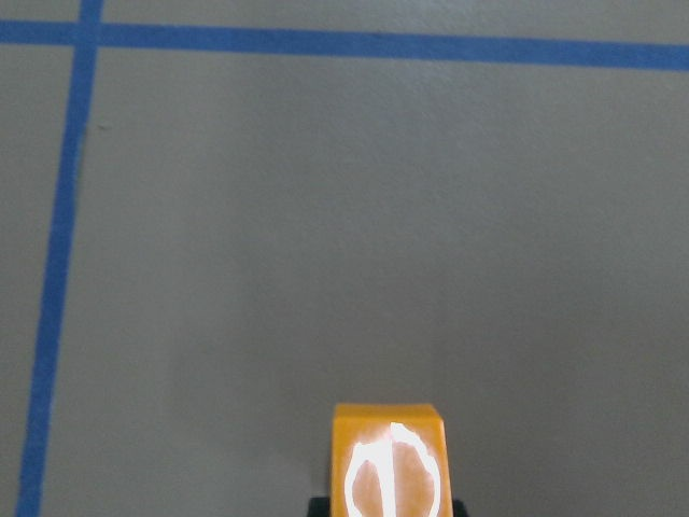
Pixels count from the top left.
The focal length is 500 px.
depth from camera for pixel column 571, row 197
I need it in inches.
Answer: 7.2 inches
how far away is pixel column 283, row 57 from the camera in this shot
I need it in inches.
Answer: 7.7 inches
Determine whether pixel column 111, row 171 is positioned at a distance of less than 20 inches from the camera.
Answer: Yes
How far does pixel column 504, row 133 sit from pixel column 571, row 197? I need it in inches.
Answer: 1.3 inches
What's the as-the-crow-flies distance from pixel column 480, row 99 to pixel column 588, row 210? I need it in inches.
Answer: 2.3 inches
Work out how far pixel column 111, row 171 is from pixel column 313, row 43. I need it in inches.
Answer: 3.7 inches
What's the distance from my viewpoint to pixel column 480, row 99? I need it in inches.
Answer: 7.4 inches
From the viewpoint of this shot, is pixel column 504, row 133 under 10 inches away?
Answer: Yes
